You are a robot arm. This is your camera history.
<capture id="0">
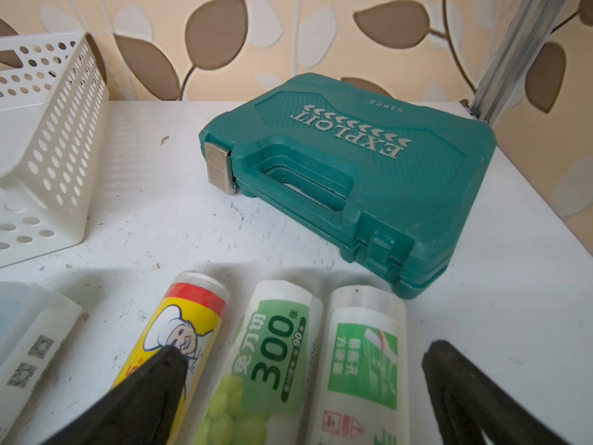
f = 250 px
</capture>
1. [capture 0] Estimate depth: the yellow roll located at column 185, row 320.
5.7 inches.
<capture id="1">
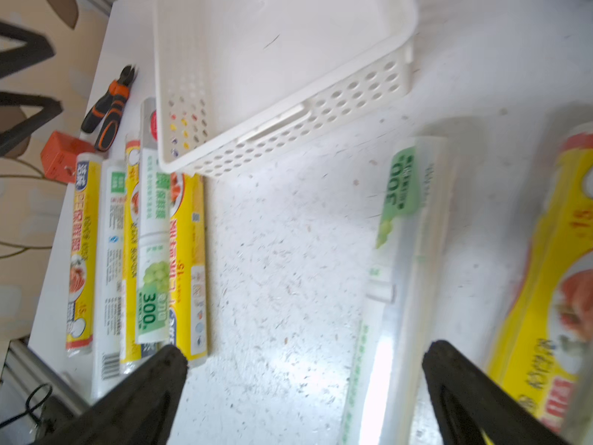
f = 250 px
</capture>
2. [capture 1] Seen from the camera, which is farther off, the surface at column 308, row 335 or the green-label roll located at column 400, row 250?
The more distant is the surface at column 308, row 335.
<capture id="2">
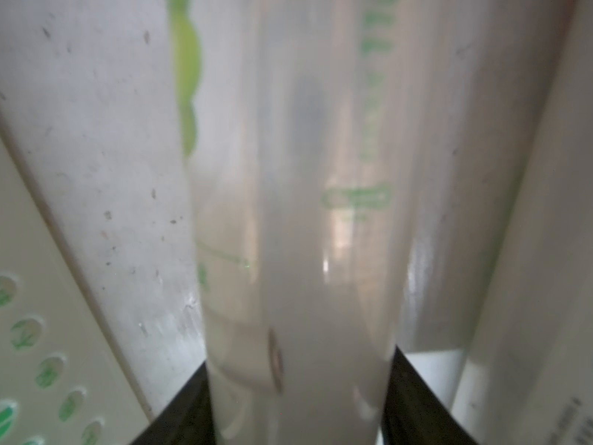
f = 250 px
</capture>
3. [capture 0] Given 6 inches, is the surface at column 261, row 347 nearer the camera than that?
Yes
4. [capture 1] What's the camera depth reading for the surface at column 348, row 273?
Around 9.3 inches.
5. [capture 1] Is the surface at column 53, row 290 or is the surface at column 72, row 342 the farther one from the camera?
The surface at column 53, row 290 is further away.
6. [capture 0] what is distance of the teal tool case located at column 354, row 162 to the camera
Its depth is about 8.3 inches.
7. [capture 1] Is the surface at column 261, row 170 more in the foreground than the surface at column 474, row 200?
No
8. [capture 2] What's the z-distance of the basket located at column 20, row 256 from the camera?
Its depth is about 2.9 inches.
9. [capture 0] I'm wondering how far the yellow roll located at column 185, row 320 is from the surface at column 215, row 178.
Just about 5.6 inches.
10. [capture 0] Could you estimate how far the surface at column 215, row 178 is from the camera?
Its depth is about 9.8 inches.
